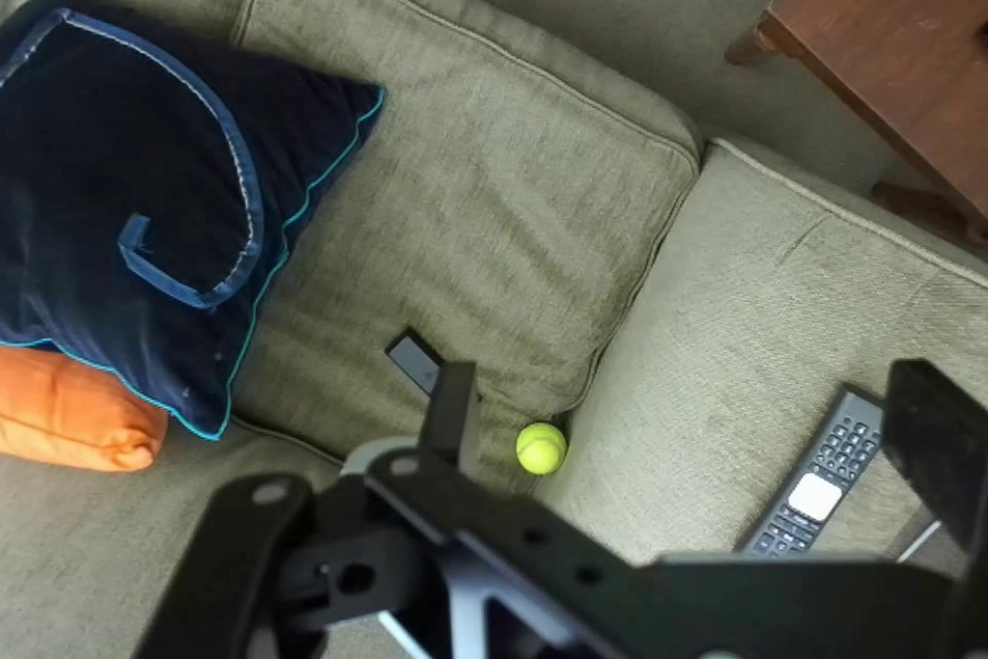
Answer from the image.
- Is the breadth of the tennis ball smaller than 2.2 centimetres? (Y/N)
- N
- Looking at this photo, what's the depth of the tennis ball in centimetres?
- The tennis ball sits about 62.1 centimetres away.
